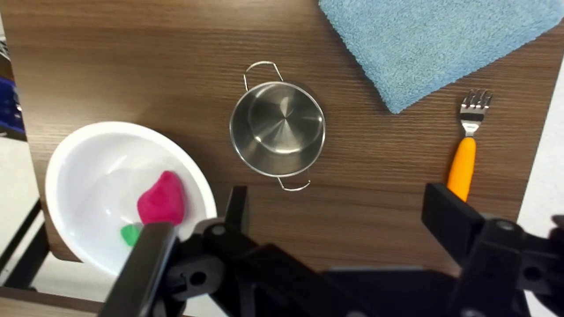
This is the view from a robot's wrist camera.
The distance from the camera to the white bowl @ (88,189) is 17in.
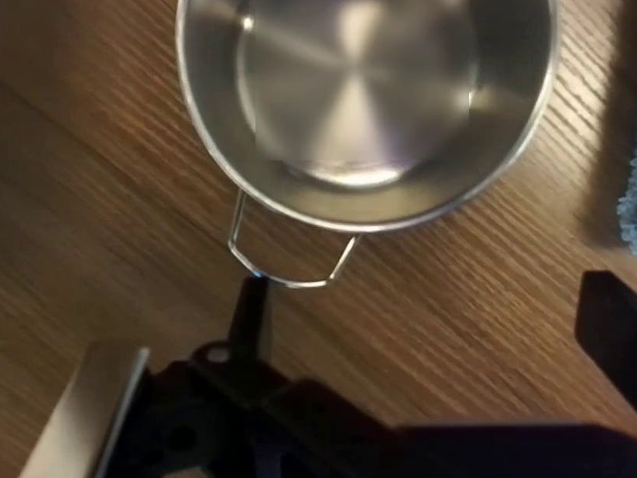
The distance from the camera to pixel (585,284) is 6in.
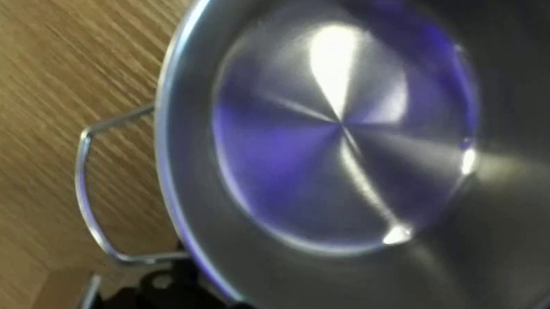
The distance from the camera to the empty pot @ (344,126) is 6in.
